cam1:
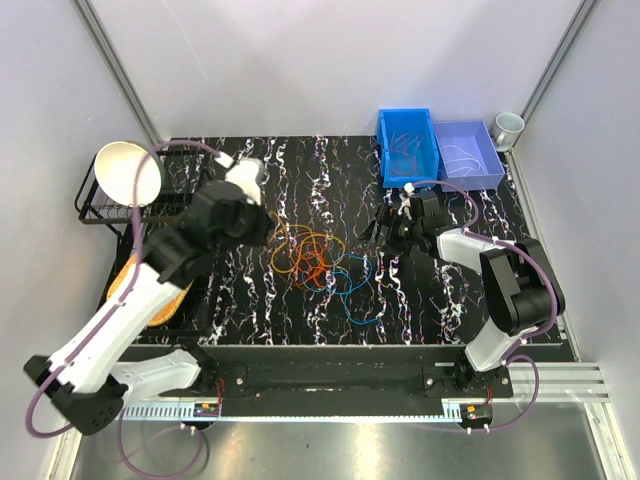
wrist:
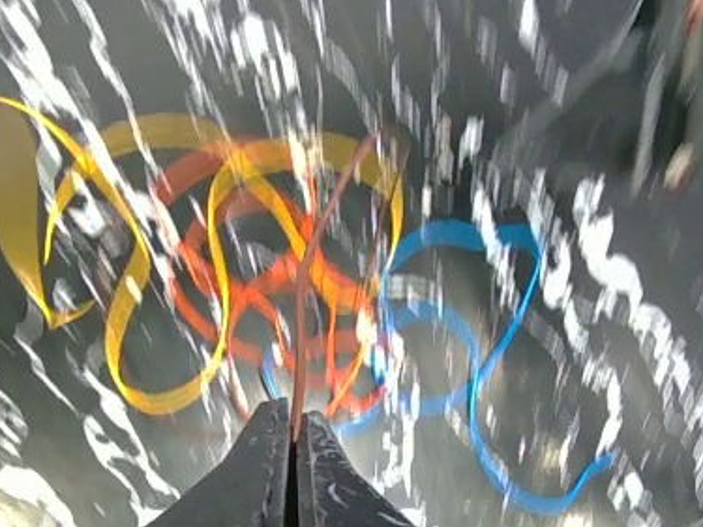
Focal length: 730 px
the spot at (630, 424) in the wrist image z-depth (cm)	47.4
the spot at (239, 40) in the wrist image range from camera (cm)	45.8
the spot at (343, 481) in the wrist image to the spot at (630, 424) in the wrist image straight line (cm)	41.7
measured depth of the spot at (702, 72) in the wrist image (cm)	34.6
